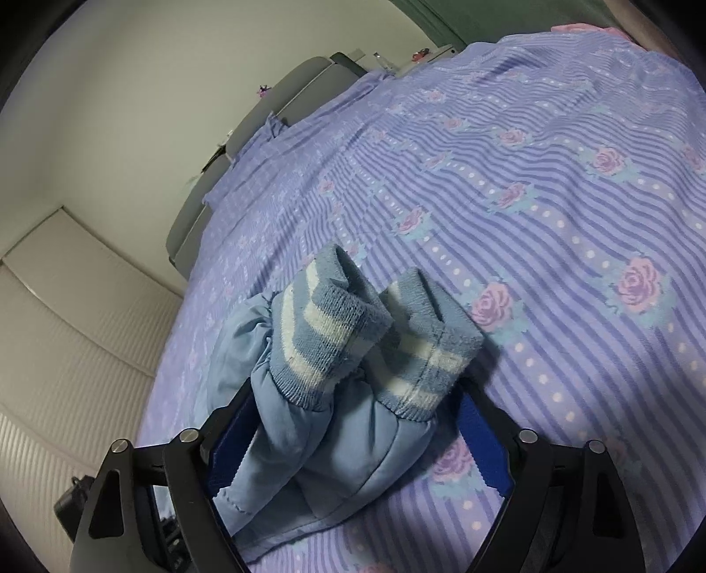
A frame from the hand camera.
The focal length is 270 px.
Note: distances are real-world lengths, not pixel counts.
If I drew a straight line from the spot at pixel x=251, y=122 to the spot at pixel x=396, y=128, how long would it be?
About 148.6 centimetres.
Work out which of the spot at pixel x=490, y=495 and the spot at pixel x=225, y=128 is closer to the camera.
The spot at pixel x=490, y=495.
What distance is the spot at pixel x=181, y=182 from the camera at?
About 154.0 centimetres.
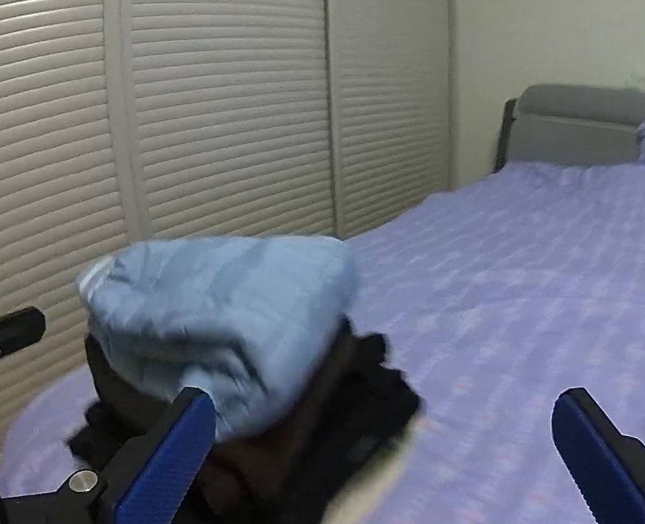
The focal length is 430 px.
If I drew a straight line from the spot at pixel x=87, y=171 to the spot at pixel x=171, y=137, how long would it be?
About 26.2 centimetres.
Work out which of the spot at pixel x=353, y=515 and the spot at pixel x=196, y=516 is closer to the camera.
The spot at pixel x=196, y=516.
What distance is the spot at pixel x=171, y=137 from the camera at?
About 109.6 centimetres.
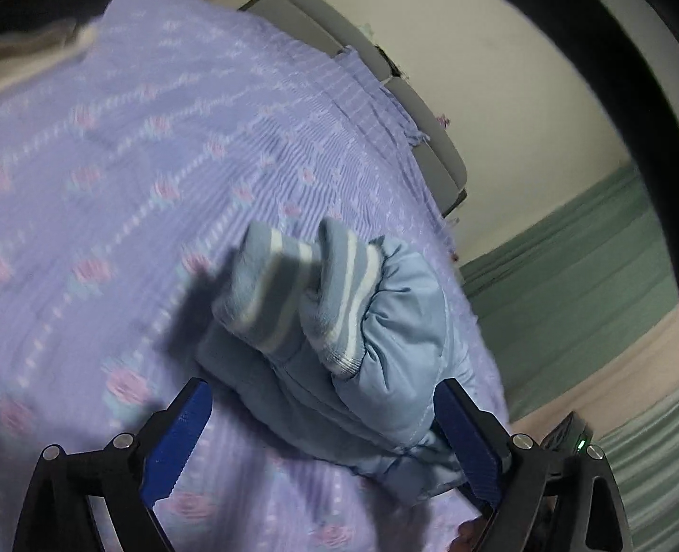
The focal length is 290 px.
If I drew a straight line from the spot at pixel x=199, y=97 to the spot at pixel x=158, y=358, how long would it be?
About 32.5 centimetres.
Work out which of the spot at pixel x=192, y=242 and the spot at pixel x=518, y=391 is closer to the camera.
The spot at pixel x=192, y=242.
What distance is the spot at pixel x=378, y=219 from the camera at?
About 60.7 centimetres.
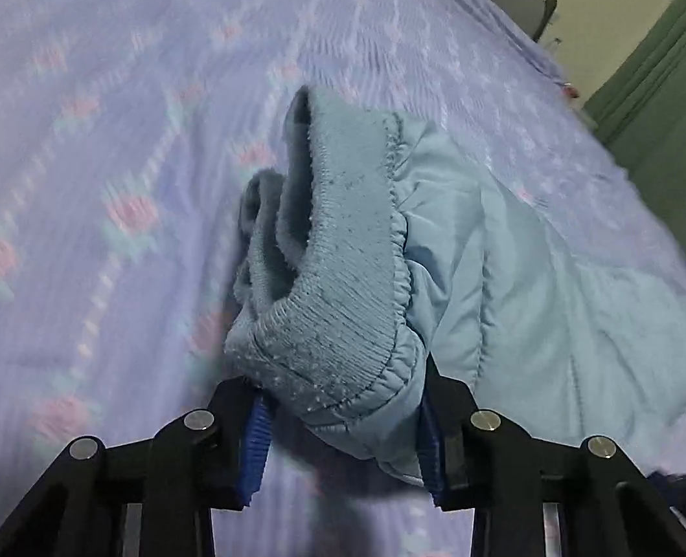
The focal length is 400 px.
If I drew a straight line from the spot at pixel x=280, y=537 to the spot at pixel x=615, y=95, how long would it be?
About 228.5 centimetres.
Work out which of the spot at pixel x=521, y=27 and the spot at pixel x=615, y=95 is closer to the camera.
The spot at pixel x=521, y=27.
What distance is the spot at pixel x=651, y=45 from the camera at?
About 132.2 centimetres.
